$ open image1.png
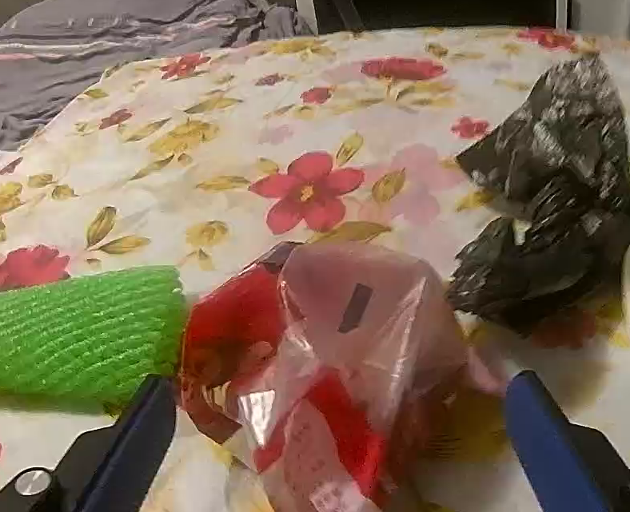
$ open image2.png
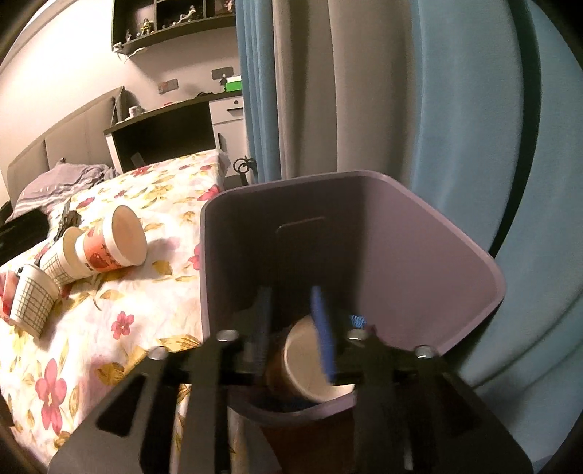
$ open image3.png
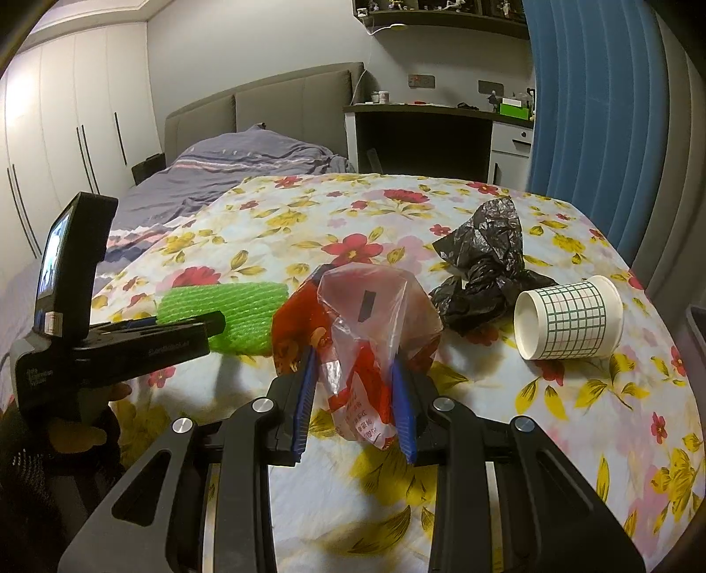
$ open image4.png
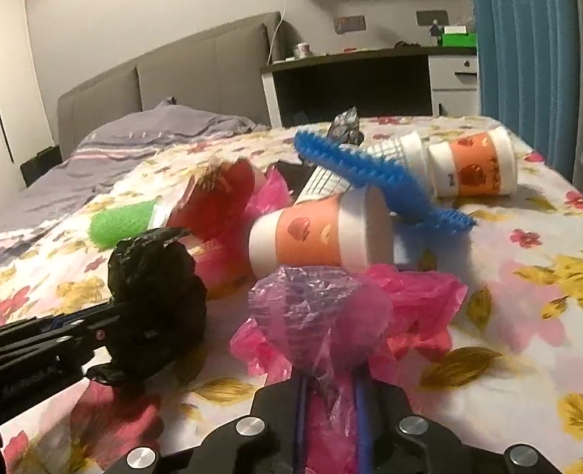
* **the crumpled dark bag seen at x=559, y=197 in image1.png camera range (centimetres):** 19
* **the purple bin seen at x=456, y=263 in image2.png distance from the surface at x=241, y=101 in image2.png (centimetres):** 132
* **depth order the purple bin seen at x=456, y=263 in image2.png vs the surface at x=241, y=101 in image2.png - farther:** surface at x=241, y=101 in image2.png
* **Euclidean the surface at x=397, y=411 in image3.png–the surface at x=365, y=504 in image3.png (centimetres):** 8
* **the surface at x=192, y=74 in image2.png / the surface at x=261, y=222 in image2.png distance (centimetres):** 181
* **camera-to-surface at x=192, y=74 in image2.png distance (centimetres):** 131
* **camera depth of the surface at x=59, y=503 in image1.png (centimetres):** 7
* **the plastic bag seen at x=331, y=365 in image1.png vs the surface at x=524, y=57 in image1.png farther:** surface at x=524, y=57 in image1.png
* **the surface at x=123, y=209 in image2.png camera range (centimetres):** 20
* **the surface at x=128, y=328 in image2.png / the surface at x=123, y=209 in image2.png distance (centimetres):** 13
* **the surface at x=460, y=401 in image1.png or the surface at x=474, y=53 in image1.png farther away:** surface at x=474, y=53 in image1.png
